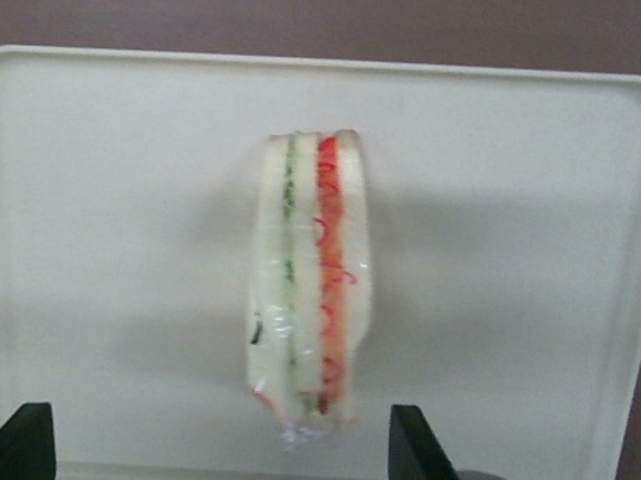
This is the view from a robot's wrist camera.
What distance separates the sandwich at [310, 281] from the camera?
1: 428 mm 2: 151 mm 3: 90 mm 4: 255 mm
4
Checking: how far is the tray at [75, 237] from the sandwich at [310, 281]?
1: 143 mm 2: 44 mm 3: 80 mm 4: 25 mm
1
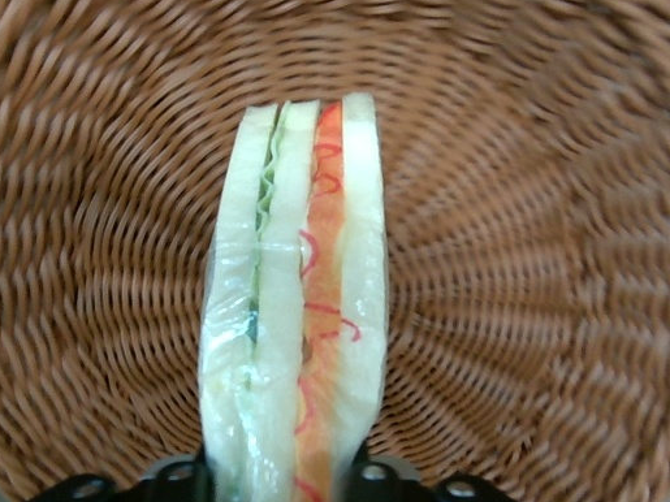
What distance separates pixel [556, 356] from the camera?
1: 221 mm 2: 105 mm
1
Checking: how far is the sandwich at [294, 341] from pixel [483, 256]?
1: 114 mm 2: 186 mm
1
